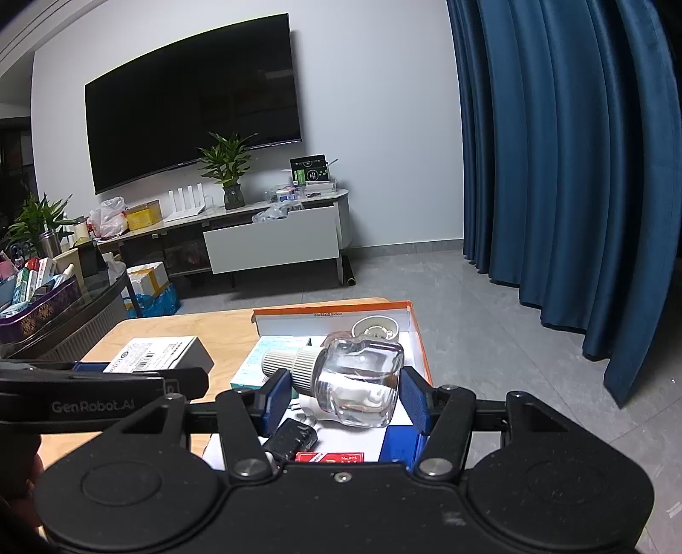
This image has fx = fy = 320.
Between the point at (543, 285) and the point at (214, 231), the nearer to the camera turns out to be the point at (543, 285).
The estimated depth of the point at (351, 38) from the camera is 126.7cm.
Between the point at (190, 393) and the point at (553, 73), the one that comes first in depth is the point at (190, 393).
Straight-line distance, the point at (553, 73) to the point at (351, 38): 110.8cm.
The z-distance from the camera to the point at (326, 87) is 140.6cm.
